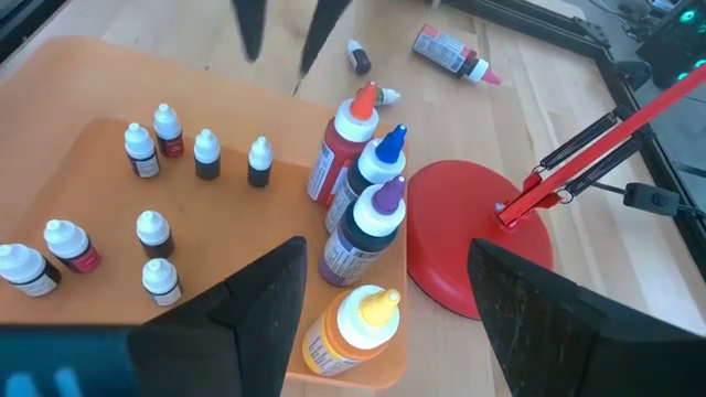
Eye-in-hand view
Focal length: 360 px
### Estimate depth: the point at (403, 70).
44.1 centimeters

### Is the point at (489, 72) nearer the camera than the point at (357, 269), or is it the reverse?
the point at (357, 269)

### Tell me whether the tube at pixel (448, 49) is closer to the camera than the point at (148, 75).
no

